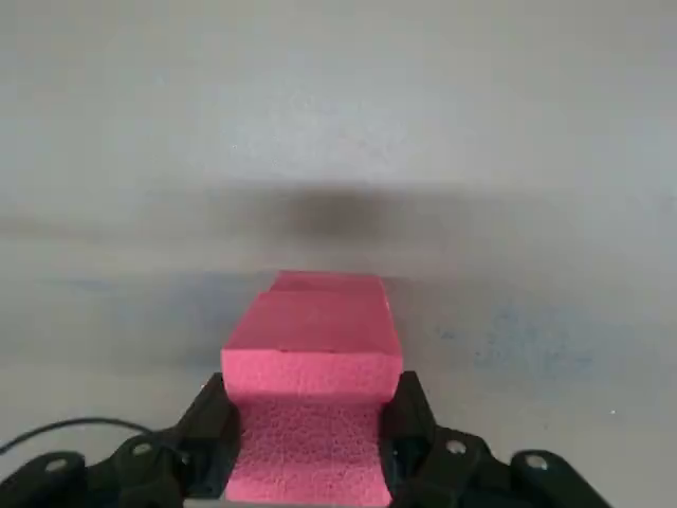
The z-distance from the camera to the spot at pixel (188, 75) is 23.2cm.
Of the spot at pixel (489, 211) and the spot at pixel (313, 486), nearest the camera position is the spot at pixel (313, 486).
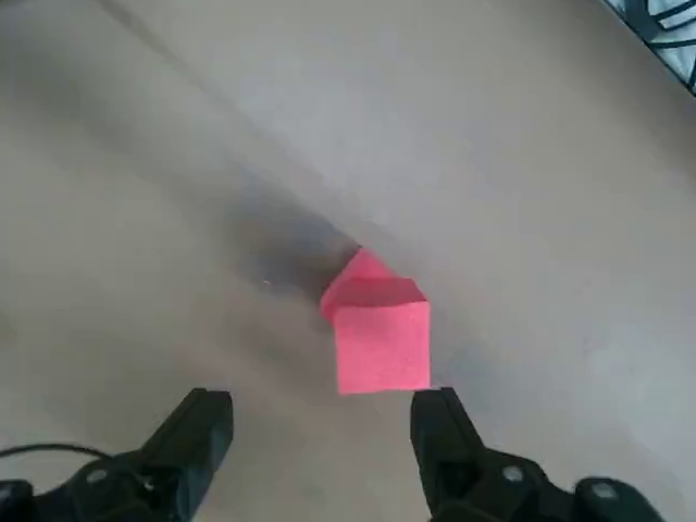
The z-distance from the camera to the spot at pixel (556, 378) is 40.9cm.
